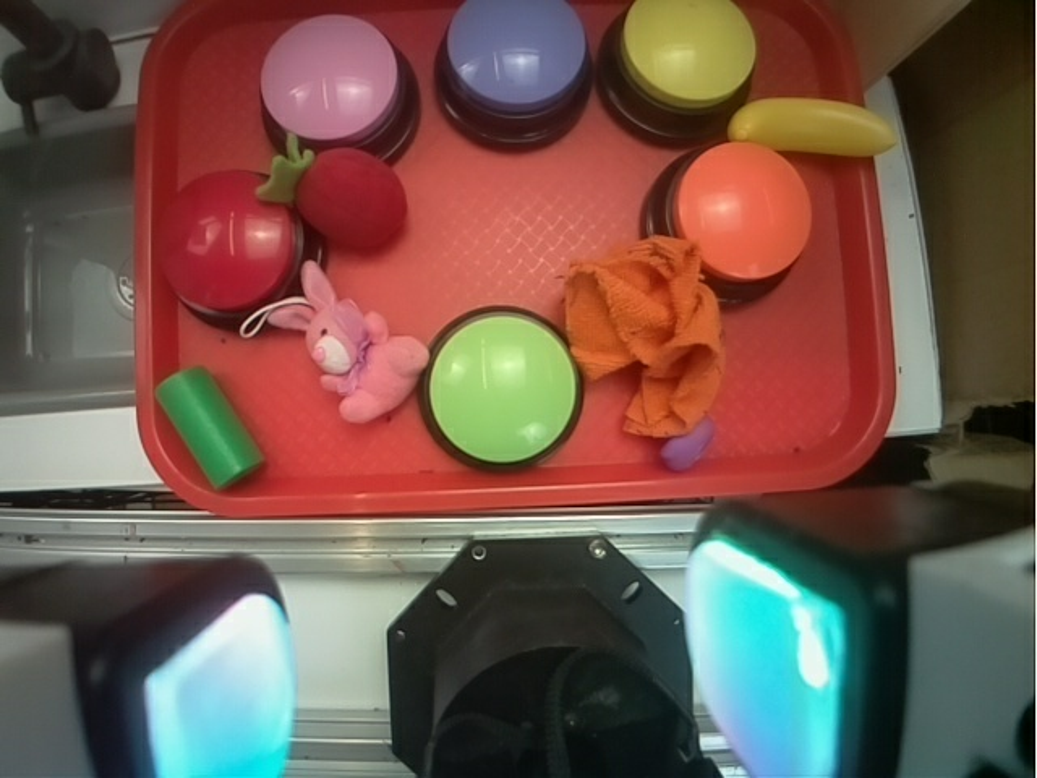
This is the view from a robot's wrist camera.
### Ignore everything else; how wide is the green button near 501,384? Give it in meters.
0.081

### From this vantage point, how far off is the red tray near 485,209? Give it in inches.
11.5

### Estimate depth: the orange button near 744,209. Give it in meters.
0.259

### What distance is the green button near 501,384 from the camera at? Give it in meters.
0.258

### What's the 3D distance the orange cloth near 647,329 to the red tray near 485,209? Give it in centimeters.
11.3

